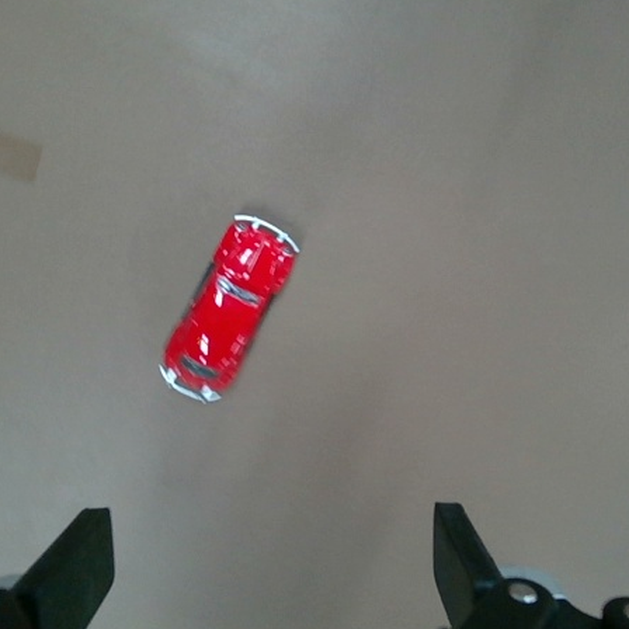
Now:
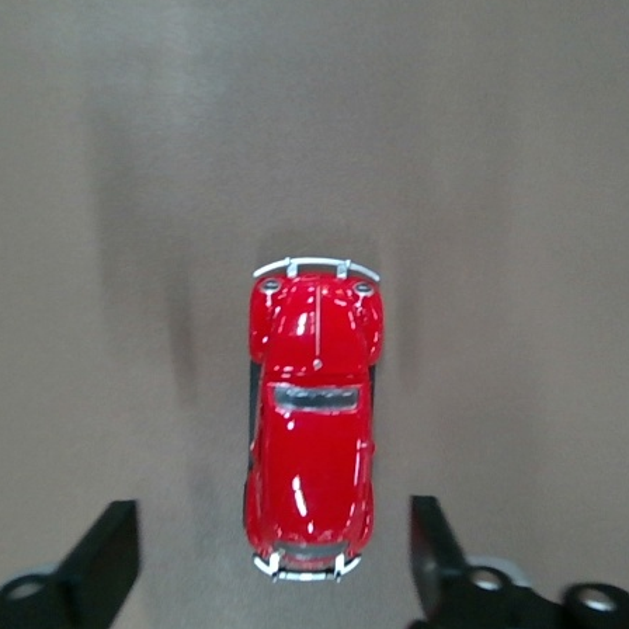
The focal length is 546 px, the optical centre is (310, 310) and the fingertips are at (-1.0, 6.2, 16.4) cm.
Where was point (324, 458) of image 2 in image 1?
[227, 326]
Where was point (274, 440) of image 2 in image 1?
[207, 304]
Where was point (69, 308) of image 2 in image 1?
[125, 187]
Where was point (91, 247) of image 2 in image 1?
[153, 161]
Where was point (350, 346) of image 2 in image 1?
[266, 277]
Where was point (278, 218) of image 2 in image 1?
[260, 193]
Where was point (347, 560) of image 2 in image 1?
[211, 394]
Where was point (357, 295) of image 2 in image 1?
[282, 253]
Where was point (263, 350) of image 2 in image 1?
[221, 258]
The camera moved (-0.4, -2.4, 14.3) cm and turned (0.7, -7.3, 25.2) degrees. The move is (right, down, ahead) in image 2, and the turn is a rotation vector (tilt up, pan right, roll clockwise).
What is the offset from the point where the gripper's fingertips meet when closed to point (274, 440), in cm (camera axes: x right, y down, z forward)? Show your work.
In image 1: (207, 304)
Lens distortion: small
Corrected for the turn = (207, 304) rotated by (-0.7, 7.3, -25.2) degrees = (284, 339)
Shift in y = 339 − 440 = -101 px
Pixels from centre = 339 − 310 = 29 px
Depth = (focal length × move down − pixels from centre × move ahead) / shift = (546 × (-2.4) − 29 × 14.3) / (-101) = (-1310.4 − 414.7) / (-101) = -1725.1 / (-101) = 17.1 cm
Right of the camera = (x − centre x) × depth / focal length = (274 − 310) × 17.1 / 546 = -1.1 cm
Down from the camera = (y − centre y) × depth / focal length = (440 − 310) × 17.1 / 546 = 4.1 cm
Offset = (right, down, depth) − fingertips = (-1.1, 4.1, 17.1) − (-1.0, 6.2, 16.4) = (-0.1, -2.1, 0.7) cm
If I closed now, would that point be between the fingertips? no
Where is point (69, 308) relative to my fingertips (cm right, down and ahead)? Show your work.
In image 1: (125, 187)
Lens distortion: small
Corrected for the turn = (125, 187) rotated by (-0.7, 7.3, -25.2) degrees = (166, 270)
Shift in x = 166 − 69 = 97 px
Pixels from centre = 166 − 310 = -144 px
Depth = (focal length × move right − pixels from centre × move ahead) / shift = (546 × (-0.4) − (-144) × 14.3) / 97 = (-218.4 − (-2059.2)) / 97 = 1840.8 / 97 = 19.0 cm
Right of the camera = (x − centre x) × depth / focal length = (69 − 310) × 19.0 / 546 = -8.4 cm
Down from the camera = (y − centre y) × depth / focal length = (308 − 310) × 19.0 / 546 = -0.1 cm
Offset = (right, down, depth) − fingertips = (-8.4, -0.1, 19.0) − (-1.0, 6.2, 16.4) = (-7.4, -6.3, 2.6) cm
If I closed now, would that point be between the fingertips? no
